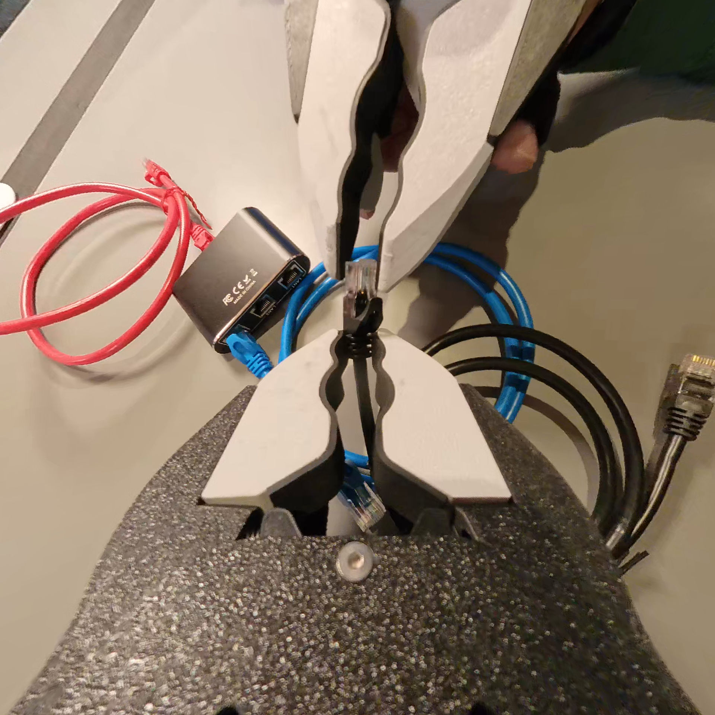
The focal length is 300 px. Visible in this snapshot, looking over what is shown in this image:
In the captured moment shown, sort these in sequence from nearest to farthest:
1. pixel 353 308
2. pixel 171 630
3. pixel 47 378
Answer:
1. pixel 171 630
2. pixel 353 308
3. pixel 47 378

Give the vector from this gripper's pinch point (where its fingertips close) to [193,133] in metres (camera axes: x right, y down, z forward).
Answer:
(-0.135, -0.176, 0.106)

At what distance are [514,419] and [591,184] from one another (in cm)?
15.4

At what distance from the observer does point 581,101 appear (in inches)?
7.84

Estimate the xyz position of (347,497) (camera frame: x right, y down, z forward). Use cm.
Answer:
(-0.4, 5.9, 12.6)

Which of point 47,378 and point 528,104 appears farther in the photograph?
point 47,378

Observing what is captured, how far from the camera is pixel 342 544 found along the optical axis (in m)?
0.052

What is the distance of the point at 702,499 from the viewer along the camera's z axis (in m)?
0.131

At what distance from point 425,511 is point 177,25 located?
0.472 metres

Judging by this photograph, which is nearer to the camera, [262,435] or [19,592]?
[262,435]

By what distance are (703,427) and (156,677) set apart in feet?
0.692

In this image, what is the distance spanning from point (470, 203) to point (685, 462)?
173mm

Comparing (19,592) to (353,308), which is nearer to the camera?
(353,308)

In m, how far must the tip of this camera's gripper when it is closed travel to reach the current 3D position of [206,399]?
0.104

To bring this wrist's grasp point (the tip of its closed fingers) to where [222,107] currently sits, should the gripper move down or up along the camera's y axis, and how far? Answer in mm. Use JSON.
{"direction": "up", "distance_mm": 200}

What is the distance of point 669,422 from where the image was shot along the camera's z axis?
0.440 ft

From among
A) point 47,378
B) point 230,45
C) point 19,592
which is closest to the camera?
point 19,592

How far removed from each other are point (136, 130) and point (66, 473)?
0.917ft

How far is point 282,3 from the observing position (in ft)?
0.923

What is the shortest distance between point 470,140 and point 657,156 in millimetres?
179

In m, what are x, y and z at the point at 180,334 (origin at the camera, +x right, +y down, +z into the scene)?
(-0.116, -0.015, 0.197)

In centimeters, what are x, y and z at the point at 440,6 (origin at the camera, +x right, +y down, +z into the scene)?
(2.7, -11.4, 9.7)

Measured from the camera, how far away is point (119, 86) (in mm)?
282

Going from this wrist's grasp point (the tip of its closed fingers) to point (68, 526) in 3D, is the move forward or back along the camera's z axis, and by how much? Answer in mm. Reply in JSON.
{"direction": "forward", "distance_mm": 28}

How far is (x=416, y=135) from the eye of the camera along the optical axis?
9.5 centimetres

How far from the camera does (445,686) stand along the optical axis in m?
0.038

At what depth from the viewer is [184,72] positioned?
0.274 m
